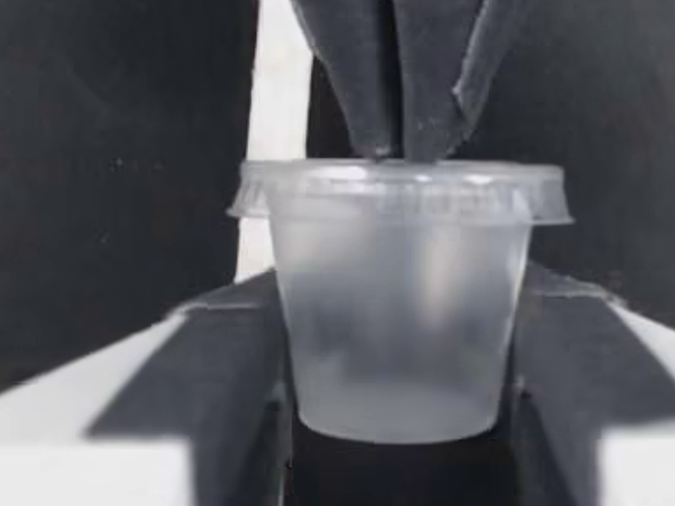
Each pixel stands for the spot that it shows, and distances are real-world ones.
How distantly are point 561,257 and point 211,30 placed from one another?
64 millimetres

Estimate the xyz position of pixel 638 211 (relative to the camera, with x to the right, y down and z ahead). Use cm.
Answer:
(4.6, -0.6, 16.9)

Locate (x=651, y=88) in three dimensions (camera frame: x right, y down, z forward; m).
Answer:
(0.049, -0.026, 0.174)

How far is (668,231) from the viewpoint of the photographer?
0.169 meters

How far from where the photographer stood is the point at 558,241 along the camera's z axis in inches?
6.59

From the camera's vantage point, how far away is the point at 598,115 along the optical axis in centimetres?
17.2

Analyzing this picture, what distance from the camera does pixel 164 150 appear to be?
0.169 meters

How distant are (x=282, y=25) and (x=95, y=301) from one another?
0.166 feet

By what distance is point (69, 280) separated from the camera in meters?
0.164

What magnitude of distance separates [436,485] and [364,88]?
74 millimetres

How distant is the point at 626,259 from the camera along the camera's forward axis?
0.167 metres

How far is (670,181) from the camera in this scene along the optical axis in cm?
17.0

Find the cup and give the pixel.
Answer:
[394, 322]

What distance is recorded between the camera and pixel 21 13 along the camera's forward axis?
17.4 cm
